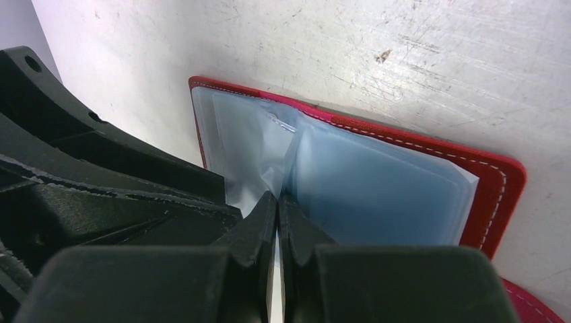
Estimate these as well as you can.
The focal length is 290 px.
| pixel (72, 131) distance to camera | 12.8 cm |
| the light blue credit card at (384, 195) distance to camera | 10.5 cm |
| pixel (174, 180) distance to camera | 15.1 cm |
